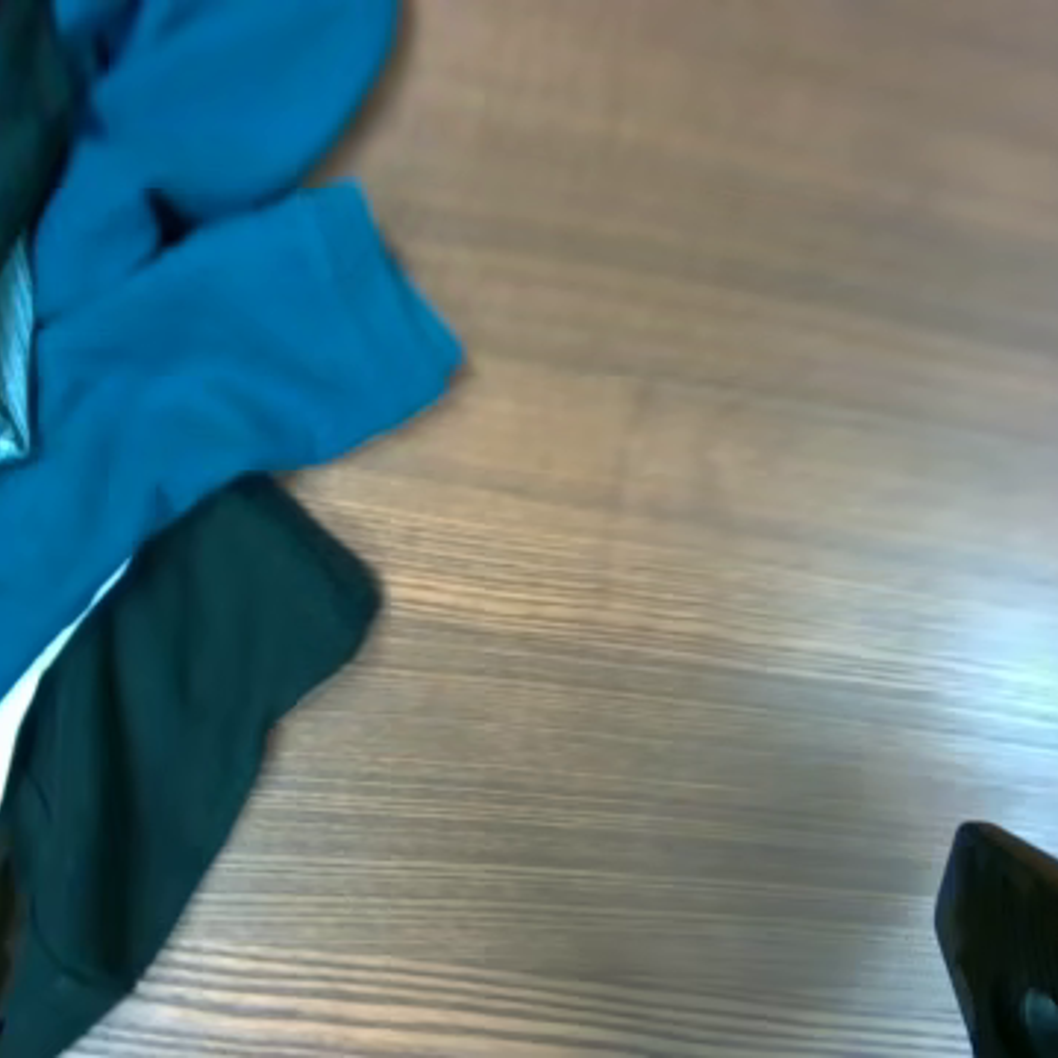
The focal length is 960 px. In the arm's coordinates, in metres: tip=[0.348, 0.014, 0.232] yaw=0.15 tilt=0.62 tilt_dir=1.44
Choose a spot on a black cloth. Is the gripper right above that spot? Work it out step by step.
Black cloth: pixel (233, 618)
Where the gripper would land: (347, 717)
Error right in the image ≈ -0.039 m
Error up in the image ≈ 0.033 m
Image right, in the arm's axes = (cos(yaw), sin(yaw)) = (cos(0.15), sin(0.15)) = (0.989, 0.149)
Image up, in the arm's axes = (-sin(yaw), cos(yaw)) = (-0.149, 0.989)
Move = error right × image right + error up × image up = -0.039 × (0.989, 0.149) + 0.033 × (-0.149, 0.989) = (-0.043, 0.027) m
Goal = tip + move = (0.348, 0.014) + (-0.043, 0.027) = (0.305, 0.041) m
Length of the move = √((-0.043)² + 0.027²) = 0.051 m
Lined up (within 0.02 m)? 0.051 ≥ 0.02, so no
